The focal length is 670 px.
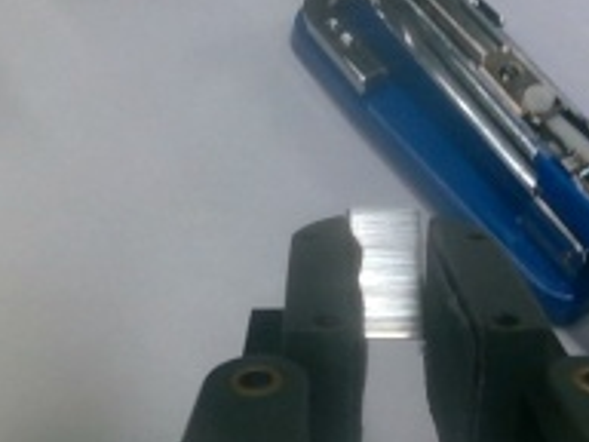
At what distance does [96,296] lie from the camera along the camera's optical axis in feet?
0.59

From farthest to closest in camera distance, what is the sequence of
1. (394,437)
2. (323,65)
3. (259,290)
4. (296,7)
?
(296,7) > (323,65) > (259,290) > (394,437)

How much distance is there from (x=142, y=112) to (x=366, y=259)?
0.460ft

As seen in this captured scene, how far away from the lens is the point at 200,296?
0.579 feet

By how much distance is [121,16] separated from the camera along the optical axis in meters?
0.24

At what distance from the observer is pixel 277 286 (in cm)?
17.6

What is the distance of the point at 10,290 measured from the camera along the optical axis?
181 mm

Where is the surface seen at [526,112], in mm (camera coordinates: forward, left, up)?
(165, -58, 27)

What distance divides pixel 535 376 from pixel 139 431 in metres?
0.11

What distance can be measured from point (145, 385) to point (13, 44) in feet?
0.45

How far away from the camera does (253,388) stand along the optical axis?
7.2 centimetres

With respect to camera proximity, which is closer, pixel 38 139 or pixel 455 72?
pixel 455 72

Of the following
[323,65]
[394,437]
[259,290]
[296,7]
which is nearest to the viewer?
[394,437]

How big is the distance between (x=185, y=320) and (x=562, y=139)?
10.4cm

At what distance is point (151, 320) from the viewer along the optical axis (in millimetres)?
174

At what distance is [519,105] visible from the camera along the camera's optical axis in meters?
0.17

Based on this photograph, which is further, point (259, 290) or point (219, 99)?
point (219, 99)

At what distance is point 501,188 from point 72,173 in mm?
124

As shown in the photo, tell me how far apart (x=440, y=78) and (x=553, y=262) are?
0.06 m

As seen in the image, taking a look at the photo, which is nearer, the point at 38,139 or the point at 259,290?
the point at 259,290

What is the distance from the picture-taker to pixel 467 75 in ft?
0.58

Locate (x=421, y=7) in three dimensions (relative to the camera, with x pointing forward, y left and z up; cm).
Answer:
(18.8, -3.6, 6.0)

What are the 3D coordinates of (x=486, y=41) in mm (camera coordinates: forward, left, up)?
(178, -52, 49)
